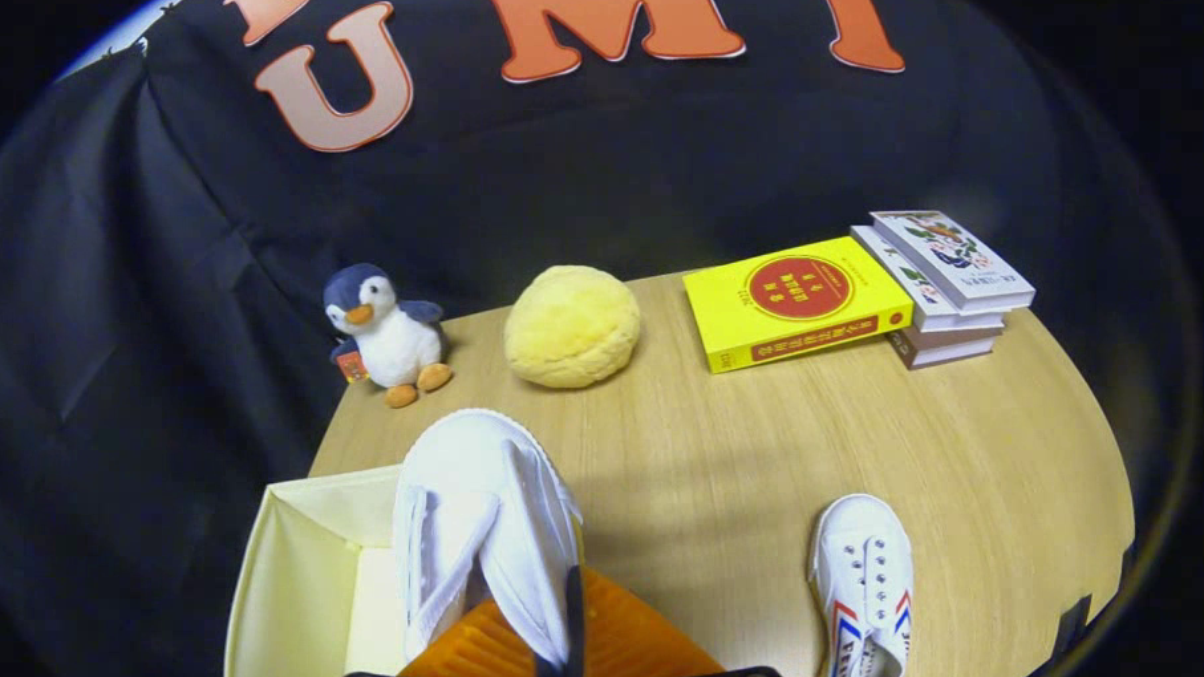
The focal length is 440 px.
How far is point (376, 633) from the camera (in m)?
0.349
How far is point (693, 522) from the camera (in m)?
0.366
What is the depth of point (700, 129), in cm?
48.7
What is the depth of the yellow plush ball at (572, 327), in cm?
49.5
